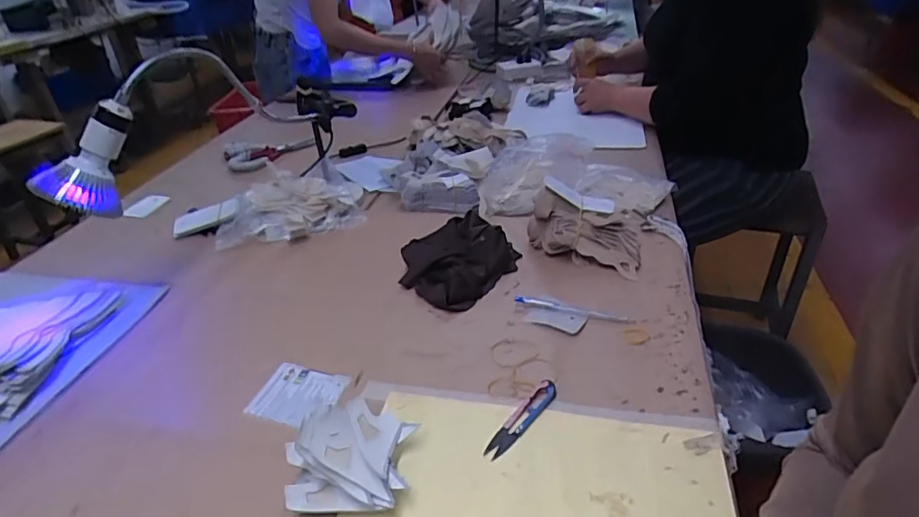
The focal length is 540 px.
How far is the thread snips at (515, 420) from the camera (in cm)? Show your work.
Opposite edges: (552, 381), (486, 455)
Real size across the line of sight ≈ 9.5 cm
Size in pixels = sqrt((552 - 486)^2 + (455 - 381)^2) = 99 px
Depth = focal length * real size / size in pixels = 540 * 9.5 / 99 = 51.8 cm
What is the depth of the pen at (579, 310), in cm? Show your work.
Opposite edges: (514, 298), (629, 320)
Real size across the line of sight ≈ 14.1 cm
Size in pixels = sqrt((629 - 514)^2 + (320 - 298)^2) = 117 px
Depth = focal length * real size / size in pixels = 540 * 14.1 / 117 = 65.1 cm
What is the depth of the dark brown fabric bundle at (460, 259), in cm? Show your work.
Opposite edges: (415, 293), (502, 228)
Real size across the line of sight ≈ 14.7 cm
Size in pixels = sqrt((502 - 415)^2 + (293 - 228)^2) = 109 px
Depth = focal length * real size / size in pixels = 540 * 14.7 / 109 = 72.8 cm
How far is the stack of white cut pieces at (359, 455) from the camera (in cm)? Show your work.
Opposite edges: (285, 486), (406, 486)
Real size across the line of sight ≈ 10.6 cm
Size in pixels = 406 - 285 = 121 px
Depth = focal length * real size / size in pixels = 540 * 10.6 / 121 = 47.3 cm
